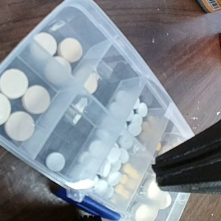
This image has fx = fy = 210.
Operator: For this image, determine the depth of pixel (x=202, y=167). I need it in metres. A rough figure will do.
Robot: Its depth is about 0.07 m.
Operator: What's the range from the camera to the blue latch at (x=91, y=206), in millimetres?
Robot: 83 mm or so.
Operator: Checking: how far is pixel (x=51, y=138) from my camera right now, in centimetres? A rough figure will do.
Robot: About 8 cm.
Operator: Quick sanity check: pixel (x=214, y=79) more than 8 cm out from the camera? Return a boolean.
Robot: True
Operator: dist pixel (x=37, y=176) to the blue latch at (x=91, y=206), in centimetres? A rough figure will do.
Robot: Somewhere around 3 cm.
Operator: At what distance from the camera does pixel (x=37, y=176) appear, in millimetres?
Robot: Maybe 80 mm.
